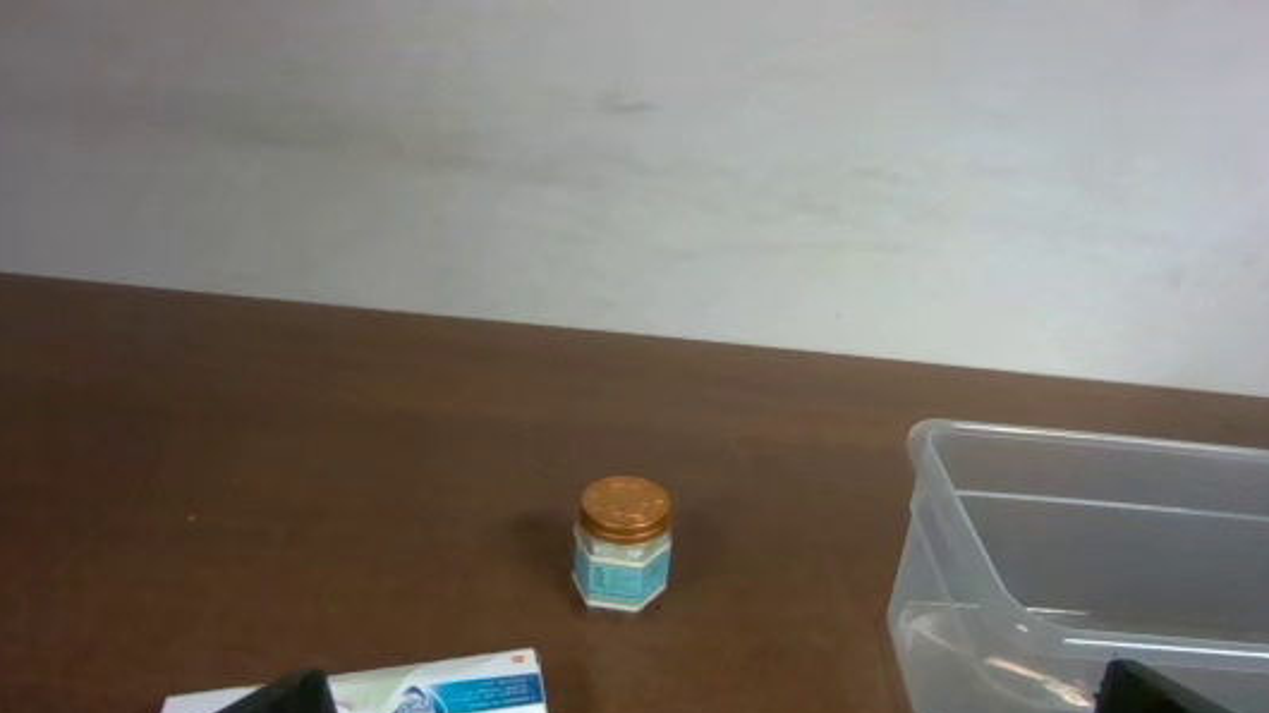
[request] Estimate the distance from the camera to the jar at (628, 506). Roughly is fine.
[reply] Roughly 13 inches from the viewpoint.
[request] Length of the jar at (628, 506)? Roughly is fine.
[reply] close to 2 inches
